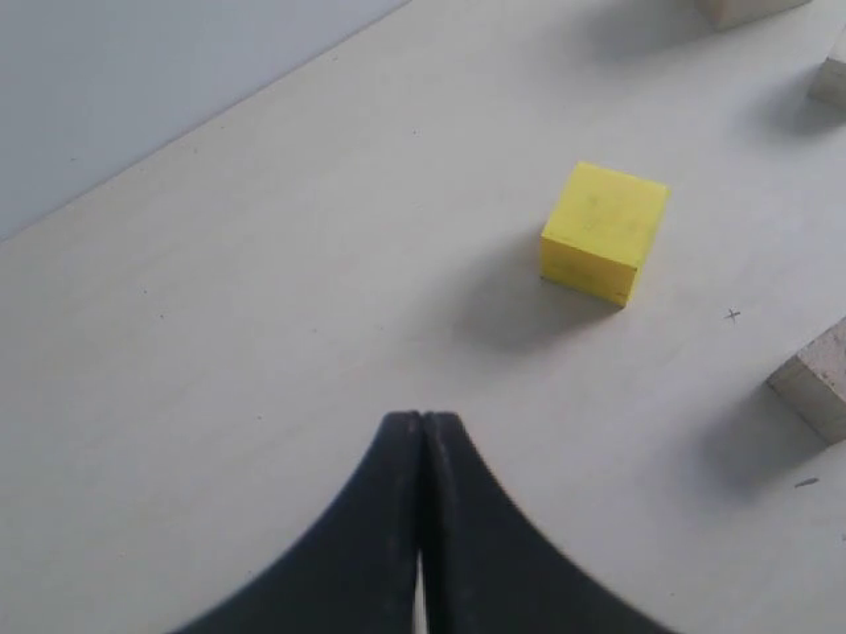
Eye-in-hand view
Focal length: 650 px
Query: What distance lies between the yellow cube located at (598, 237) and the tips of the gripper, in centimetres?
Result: 29.6
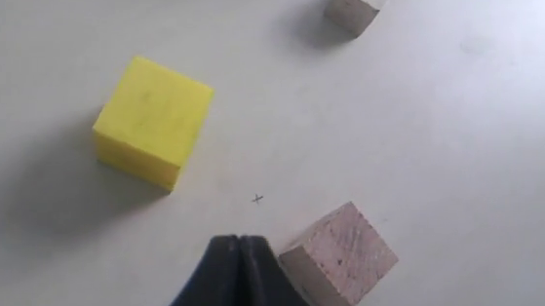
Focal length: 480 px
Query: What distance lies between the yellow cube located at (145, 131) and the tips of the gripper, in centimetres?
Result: 19.4
